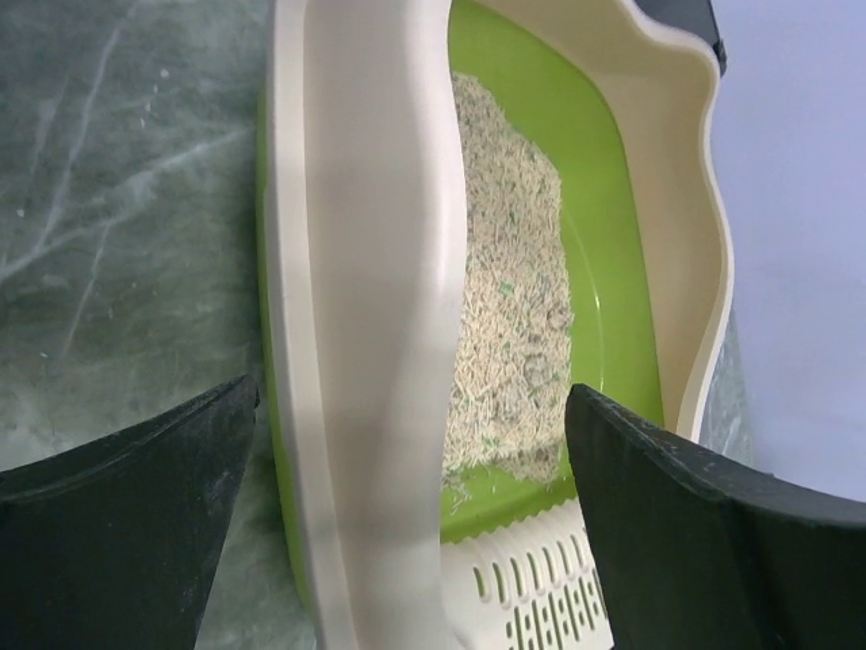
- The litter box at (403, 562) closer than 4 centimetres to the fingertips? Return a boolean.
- false
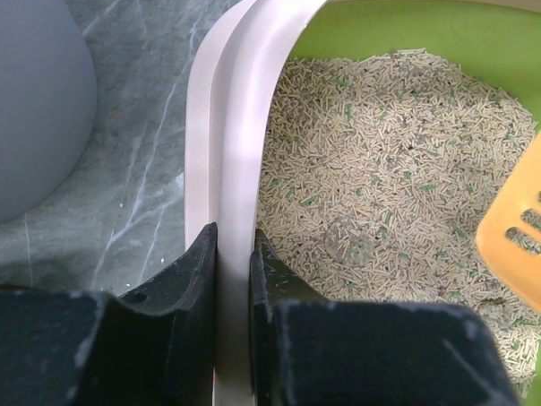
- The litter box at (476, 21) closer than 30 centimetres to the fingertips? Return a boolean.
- true
